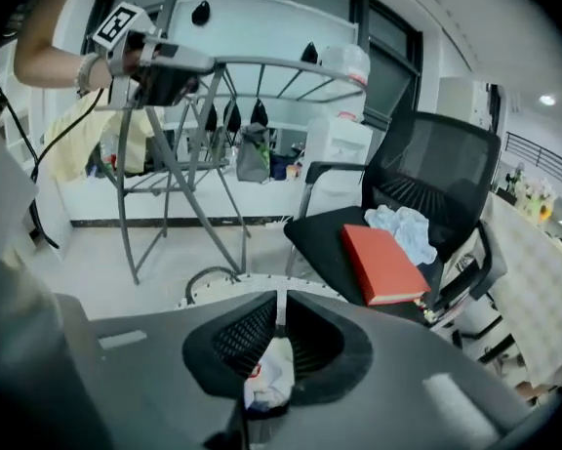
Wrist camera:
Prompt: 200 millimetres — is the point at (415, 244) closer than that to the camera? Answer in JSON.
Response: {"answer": false}

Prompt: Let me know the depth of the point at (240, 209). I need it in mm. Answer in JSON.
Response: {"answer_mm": 1074}

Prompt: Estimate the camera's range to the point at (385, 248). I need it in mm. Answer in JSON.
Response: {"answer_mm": 354}

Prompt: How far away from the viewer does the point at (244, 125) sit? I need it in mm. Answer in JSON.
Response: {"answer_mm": 1036}

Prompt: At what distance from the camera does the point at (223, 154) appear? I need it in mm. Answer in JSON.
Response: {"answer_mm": 1140}

